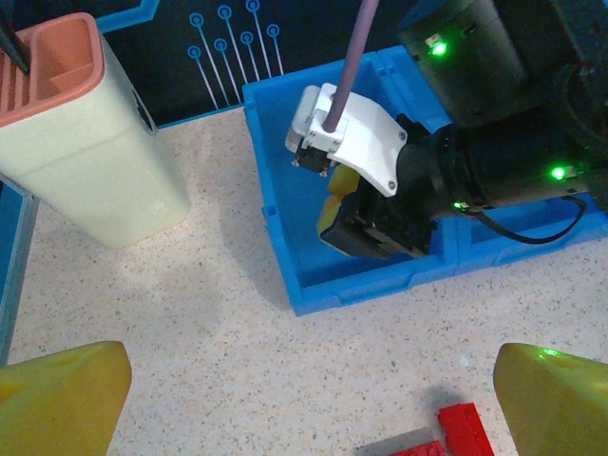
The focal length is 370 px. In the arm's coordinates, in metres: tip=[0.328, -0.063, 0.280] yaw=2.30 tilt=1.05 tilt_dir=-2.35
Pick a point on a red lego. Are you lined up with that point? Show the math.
Red lego: at (459, 420)
Where the gripper would land if lowered straight down: (342, 434)
Error right in the picture ~ 0.092 m
Error up in the picture ~ 0.009 m
Picture right, in the arm's axes = (cos(yaw), sin(yaw)) = (cos(2.30), sin(2.30)) = (-0.666, 0.746)
Picture up, in the arm's axes = (-sin(yaw), cos(yaw)) = (-0.746, -0.666)
Move = error right * picture right + error up * picture up = 0.092 * (-0.666, 0.746) + 0.009 * (-0.746, -0.666) = (-0.068, 0.063) m
Target = tip + move = (0.328, -0.063) + (-0.068, 0.063) = (0.260, 0.000) m
Distance to move = sqrt((-0.068)**2 + 0.063**2) = 0.093 m
Lined up (within 0.02 m)? 0.093 >= 0.02, so no
